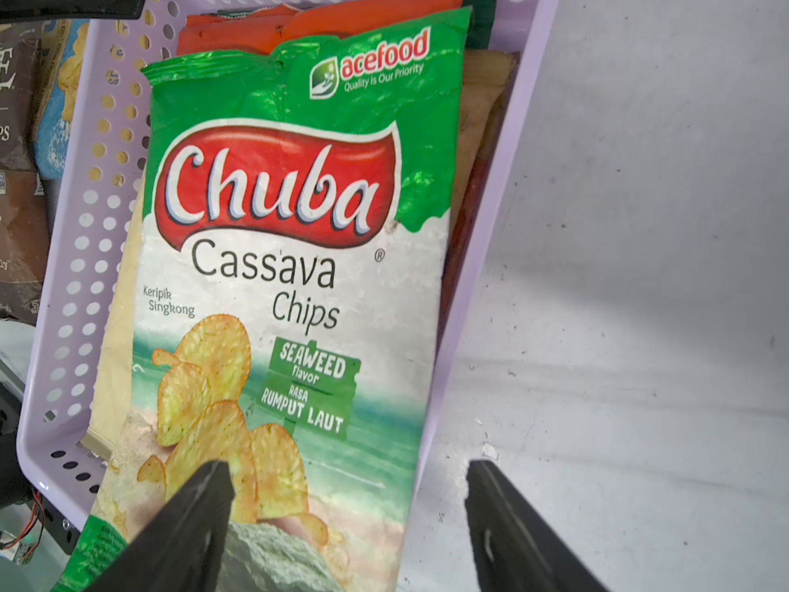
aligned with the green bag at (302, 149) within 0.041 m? No
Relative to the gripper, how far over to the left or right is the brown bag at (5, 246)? 0.335 m left
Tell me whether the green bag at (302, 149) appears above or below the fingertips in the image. Above
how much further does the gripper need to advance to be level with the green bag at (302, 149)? 0.118 m
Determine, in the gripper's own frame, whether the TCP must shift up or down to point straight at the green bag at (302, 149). Up
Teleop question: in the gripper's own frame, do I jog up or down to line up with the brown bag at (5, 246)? Down
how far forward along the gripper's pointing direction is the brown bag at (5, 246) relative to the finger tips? 0.261 m
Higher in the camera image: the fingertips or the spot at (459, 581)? The fingertips
